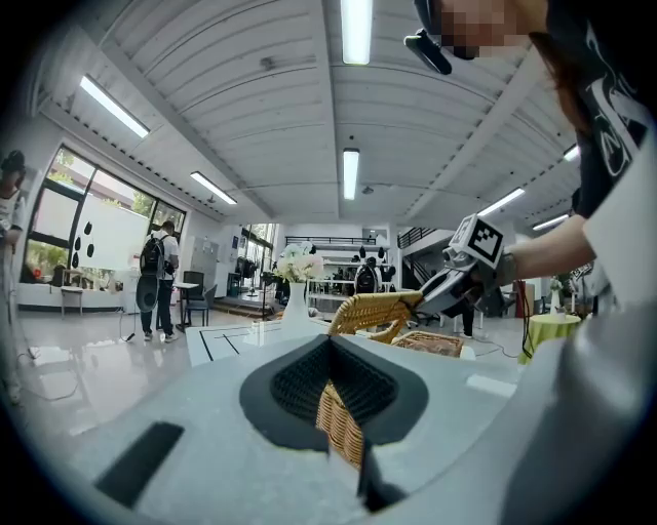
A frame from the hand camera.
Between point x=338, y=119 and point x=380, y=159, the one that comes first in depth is point x=338, y=119.
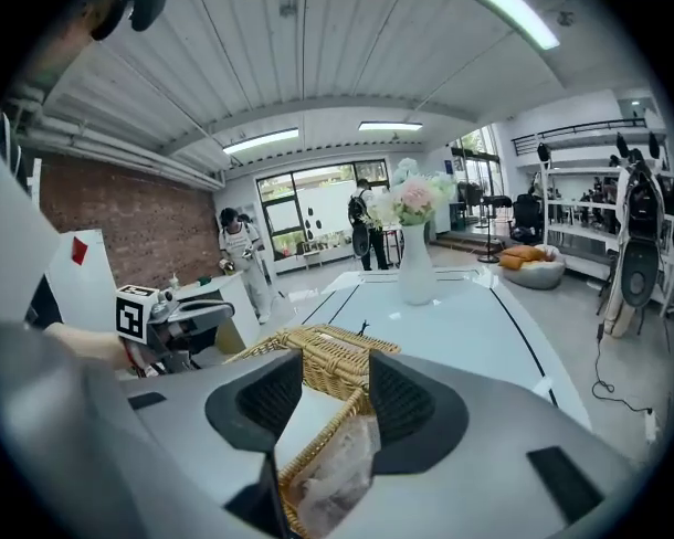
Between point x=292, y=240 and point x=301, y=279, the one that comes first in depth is point x=301, y=279.
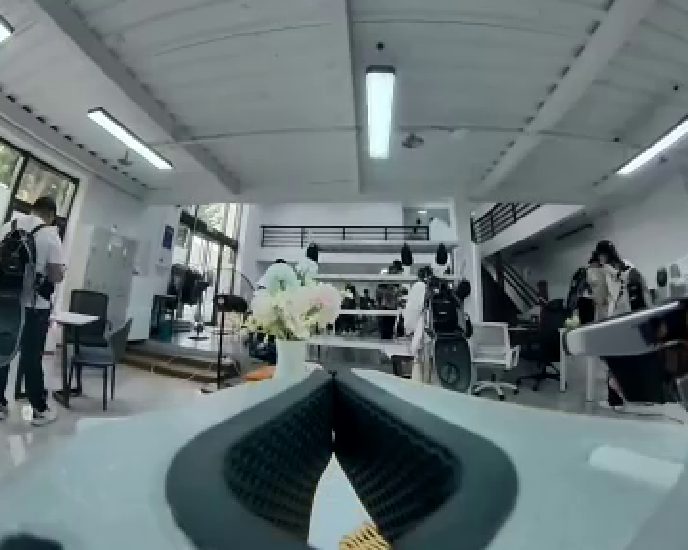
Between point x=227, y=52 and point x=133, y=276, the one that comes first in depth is point x=227, y=52.
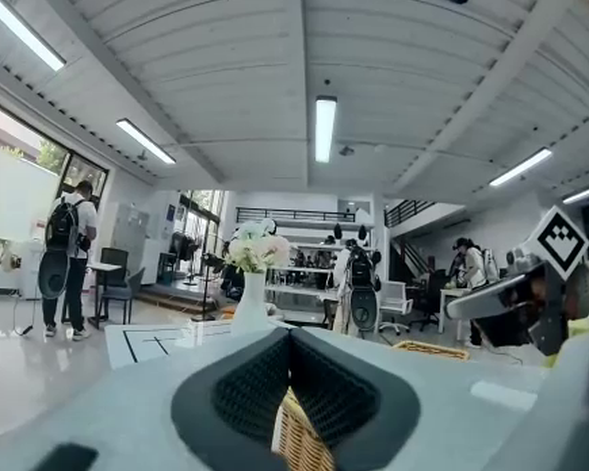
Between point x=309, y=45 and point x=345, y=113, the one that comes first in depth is point x=309, y=45.
